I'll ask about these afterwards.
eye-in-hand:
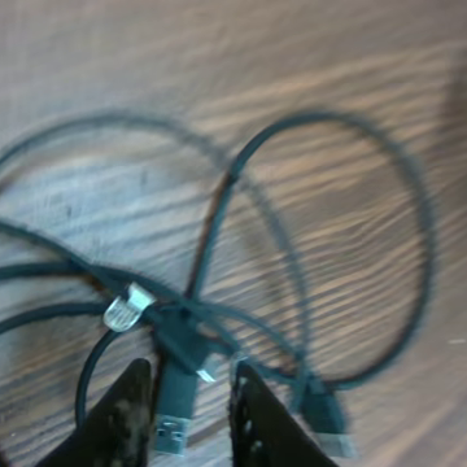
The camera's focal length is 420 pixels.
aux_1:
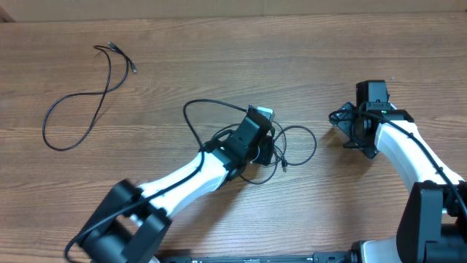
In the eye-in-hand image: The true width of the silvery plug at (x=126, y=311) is 1 centimetre.
